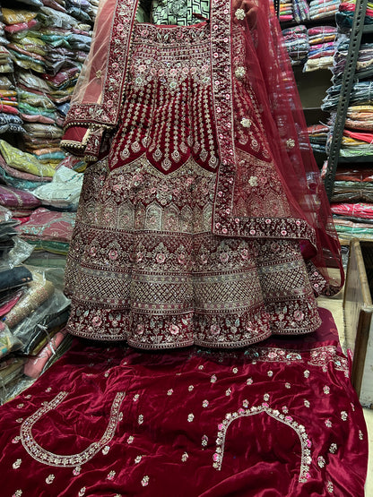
How long is the patterned textile at (170,220) in actual size in centimetres? Reply in plain English. Around 101 cm, longest side.
Any idea how wide the zari border at (70,458) is in centimetres? Reply in plain English. roughly 25 cm
From this vantage point, how far off is the zari border at (70,458) in centimetres? Reply in plain English. Roughly 110 cm.
